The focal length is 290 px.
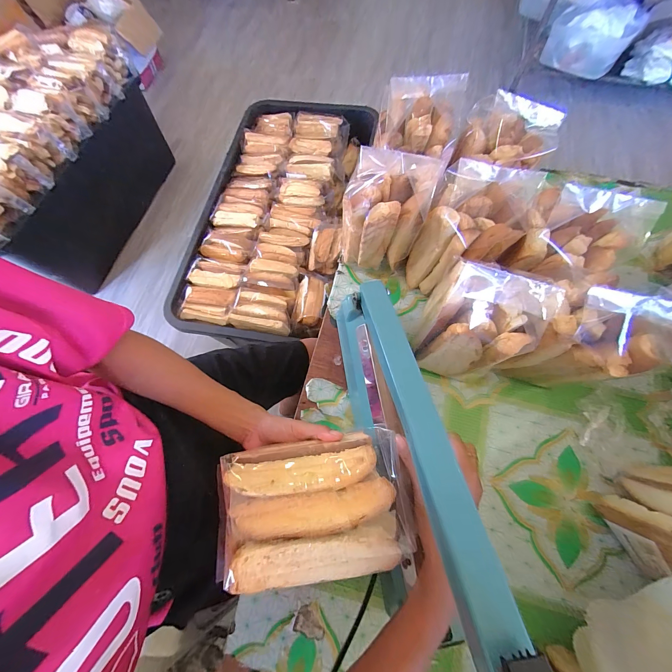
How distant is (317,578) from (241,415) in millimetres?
190

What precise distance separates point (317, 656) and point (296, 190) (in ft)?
3.271

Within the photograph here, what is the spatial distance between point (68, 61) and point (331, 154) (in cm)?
102.3

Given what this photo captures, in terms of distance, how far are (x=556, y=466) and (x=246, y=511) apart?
411 millimetres

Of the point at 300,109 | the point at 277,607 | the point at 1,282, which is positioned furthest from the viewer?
the point at 300,109

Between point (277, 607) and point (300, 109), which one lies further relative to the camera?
point (300, 109)

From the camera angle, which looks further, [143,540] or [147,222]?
[147,222]

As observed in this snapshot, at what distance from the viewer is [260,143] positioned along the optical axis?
0.996 meters

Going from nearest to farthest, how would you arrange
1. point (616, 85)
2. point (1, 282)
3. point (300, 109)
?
point (1, 282)
point (300, 109)
point (616, 85)

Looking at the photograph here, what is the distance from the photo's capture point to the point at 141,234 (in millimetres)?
1412

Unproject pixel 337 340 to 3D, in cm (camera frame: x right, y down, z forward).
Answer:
(0.2, 0.7, 45.9)

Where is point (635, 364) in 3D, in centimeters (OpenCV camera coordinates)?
(32.0, 3.1, 30.8)

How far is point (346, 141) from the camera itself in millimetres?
1033

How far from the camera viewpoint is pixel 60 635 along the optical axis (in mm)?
180

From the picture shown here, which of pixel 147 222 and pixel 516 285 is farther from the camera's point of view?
pixel 147 222

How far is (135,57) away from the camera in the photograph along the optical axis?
155.2 centimetres

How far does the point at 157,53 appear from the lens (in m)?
1.924

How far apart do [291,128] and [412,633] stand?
1.264m

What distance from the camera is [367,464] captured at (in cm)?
28.3

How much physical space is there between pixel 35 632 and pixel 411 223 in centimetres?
48.8

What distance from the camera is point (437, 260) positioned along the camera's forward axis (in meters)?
0.417

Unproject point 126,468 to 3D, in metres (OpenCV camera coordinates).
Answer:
(-0.213, 0.134, 0.292)

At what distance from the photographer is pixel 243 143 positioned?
3.293 feet
